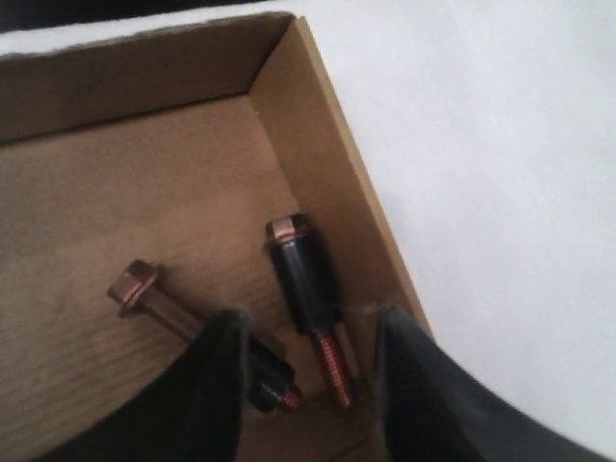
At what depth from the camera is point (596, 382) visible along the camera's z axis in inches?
9.77

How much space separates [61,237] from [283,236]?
7.9 cm

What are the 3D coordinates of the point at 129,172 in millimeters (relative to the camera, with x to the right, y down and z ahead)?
(-69, -15, 185)

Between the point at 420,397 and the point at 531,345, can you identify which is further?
the point at 531,345

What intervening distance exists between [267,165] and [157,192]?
47 mm

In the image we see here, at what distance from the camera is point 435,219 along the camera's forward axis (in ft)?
0.77

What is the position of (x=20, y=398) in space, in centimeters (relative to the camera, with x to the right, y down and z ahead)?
(-9.4, 6.2, 15.7)

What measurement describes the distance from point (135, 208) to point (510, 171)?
0.634 feet

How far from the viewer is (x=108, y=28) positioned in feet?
0.62

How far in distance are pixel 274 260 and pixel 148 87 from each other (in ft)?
0.25

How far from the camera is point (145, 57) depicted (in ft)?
0.49

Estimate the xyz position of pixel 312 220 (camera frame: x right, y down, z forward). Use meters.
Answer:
(0.001, 0.004, 0.191)

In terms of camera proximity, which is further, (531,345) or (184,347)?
(531,345)

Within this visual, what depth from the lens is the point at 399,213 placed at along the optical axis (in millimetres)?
226

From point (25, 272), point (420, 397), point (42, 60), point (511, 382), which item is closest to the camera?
point (420, 397)

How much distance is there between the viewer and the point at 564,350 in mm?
245

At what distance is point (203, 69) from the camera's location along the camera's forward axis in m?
0.17

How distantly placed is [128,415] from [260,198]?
0.443ft

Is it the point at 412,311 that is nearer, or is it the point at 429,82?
the point at 412,311

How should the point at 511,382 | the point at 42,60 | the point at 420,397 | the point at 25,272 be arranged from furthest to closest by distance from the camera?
the point at 511,382 > the point at 25,272 > the point at 42,60 > the point at 420,397

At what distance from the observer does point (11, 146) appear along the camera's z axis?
172 millimetres

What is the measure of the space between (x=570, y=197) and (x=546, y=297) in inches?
2.45

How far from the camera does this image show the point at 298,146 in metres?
0.18
